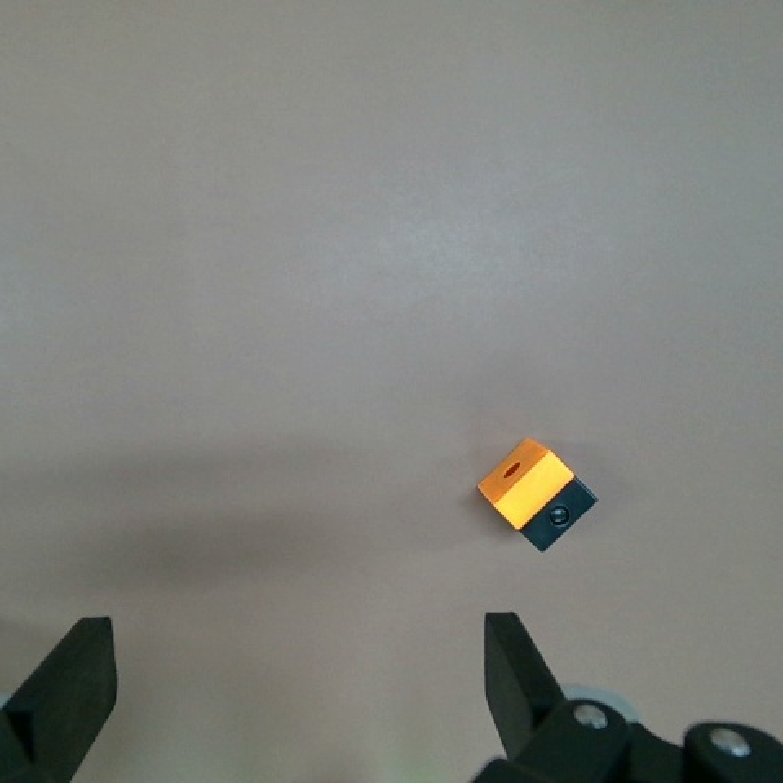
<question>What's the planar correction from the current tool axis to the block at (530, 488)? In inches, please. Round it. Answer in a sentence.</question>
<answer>Aligning the claw with the block at (530, 488) in the end effector's frame takes 7 inches to the right and 3 inches down.</answer>
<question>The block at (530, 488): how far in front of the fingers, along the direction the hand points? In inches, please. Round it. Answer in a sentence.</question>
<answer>I'd say 16 inches.</answer>
